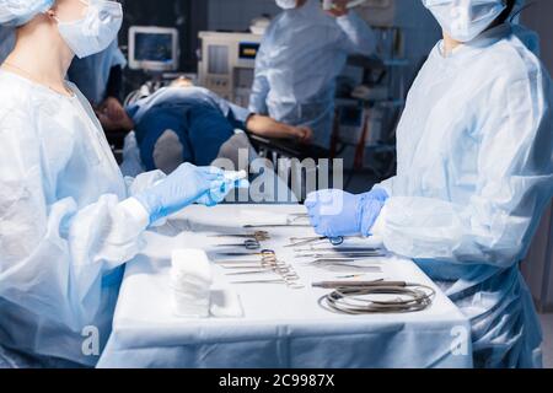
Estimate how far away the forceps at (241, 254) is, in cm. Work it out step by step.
Edge pixels: (218, 253), (275, 253)
True size parallel to the image plane ~ 13.0 cm
Apparent size = 275 - 218 = 57 px
Focal length ~ 1300 px
Depth = focal length * true size / apparent size = 1300 * 13.0 / 57 = 296.5 cm
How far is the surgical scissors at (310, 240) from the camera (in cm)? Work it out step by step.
Edge pixels: (286, 244), (342, 242)
True size parallel to the image plane ~ 13.4 cm
Apparent size = sqrt((342 - 286)**2 + (244 - 242)**2) = 56 px
Depth = focal length * true size / apparent size = 1300 * 13.4 / 56 = 311.1 cm
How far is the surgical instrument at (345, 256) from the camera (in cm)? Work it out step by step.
Edge pixels: (296, 256), (385, 255)
True size parallel to the image plane ~ 20.4 cm
Apparent size = sqrt((385 - 296)**2 + (256 - 255)**2) = 89 px
Depth = focal length * true size / apparent size = 1300 * 20.4 / 89 = 298.0 cm
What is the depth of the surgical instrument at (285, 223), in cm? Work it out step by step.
Edge pixels: (242, 226), (310, 224)
True size parallel to the image plane ~ 16.9 cm
Apparent size = sqrt((310 - 242)**2 + (226 - 224)**2) = 68 px
Depth = focal length * true size / apparent size = 1300 * 16.9 / 68 = 323.1 cm
